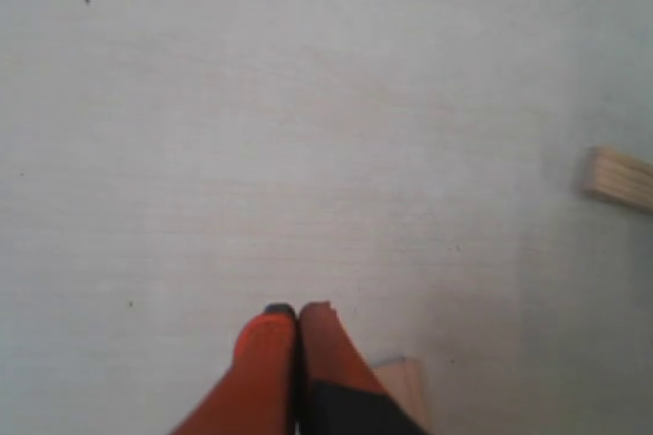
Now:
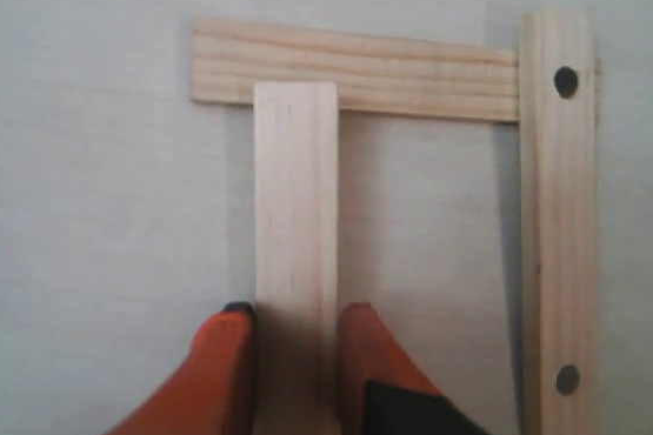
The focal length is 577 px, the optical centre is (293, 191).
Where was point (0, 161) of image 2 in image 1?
[533, 251]
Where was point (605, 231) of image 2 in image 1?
out of view
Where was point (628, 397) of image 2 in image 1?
out of view
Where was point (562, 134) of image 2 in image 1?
out of view
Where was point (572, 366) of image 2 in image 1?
out of view
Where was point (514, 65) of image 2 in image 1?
out of view
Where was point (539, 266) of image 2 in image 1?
out of view
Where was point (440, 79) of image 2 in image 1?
out of view
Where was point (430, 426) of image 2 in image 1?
on the gripper
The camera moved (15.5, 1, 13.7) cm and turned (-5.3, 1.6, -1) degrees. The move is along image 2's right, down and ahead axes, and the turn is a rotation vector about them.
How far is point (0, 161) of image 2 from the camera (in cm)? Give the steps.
In image 1: (533, 251)
Lens distortion: small
With the camera's turn undone = (533, 251) rotated by (5.3, -1.6, 1) degrees = (512, 201)
Shift in x = 512 − 0 = 512 px
Pixels from centre = 512 − 293 = 219 px
Depth = (focal length × move right − pixels from centre × move ahead) ÷ shift = (577 × 15.5 − 219 × 13.7) ÷ 512 = (8943.5 − 3000.3) ÷ 512 = 5943.2 ÷ 512 = 11.6 cm
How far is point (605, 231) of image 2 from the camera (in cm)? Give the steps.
In image 1: out of view, so can't triangulate
Depth by eye ≈ 16.5 cm
